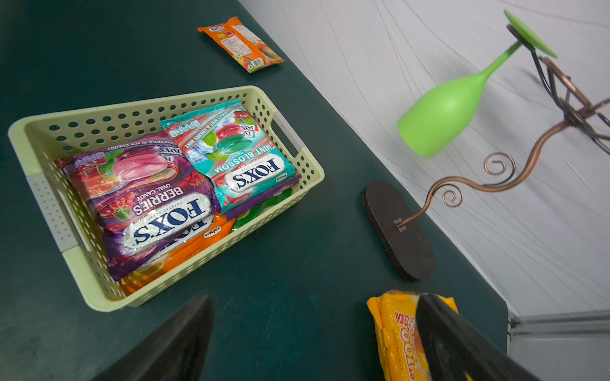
Operator: Relative to the gripper's current aim, how far over and up or down is the basket @ (79, 130)?
a: 27.2 centimeters to the right, then 3.0 centimeters down
b: 27.2 centimeters to the right, then 3.0 centimeters up
c: 27.2 centimeters to the left, then 3.0 centimeters up
d: 27.2 centimeters to the left, then 3.0 centimeters down
Robot: c
Operator: Relative to the gripper's current aim, how far over and up or down is the yellow packet @ (392, 307)?
a: 12.4 centimeters to the right, then 22.2 centimeters up
b: 12.4 centimeters to the left, then 22.2 centimeters up
c: 12.4 centimeters to the right, then 22.2 centimeters down
d: 12.4 centimeters to the left, then 22.2 centimeters down
Robot: c
Operator: Does the purple packet @ (145, 193) lie closer than 40 centimeters to the tips of the claw?
a: No
b: Yes
Robot: b
Operator: How far to go forward till I'm level with the basket @ (79, 130)?
a: 18.3 centimeters
b: 39.9 centimeters
Robot: a
Operator: Estimate how much forward motion is left before the fingertips draw even with the yellow packet @ (392, 307).
a: 15.9 centimeters
b: 7.9 centimeters
Robot: a
